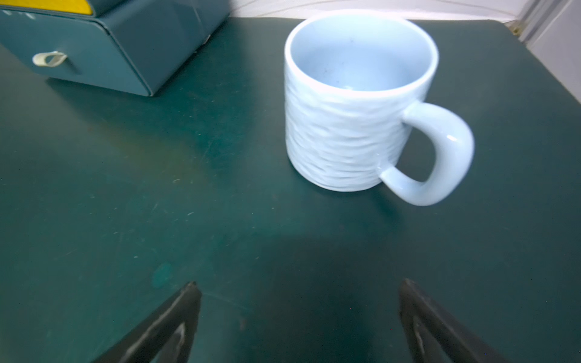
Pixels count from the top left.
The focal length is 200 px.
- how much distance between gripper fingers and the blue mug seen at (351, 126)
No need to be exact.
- 9 centimetres
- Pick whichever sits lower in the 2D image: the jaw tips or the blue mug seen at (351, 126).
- the jaw tips
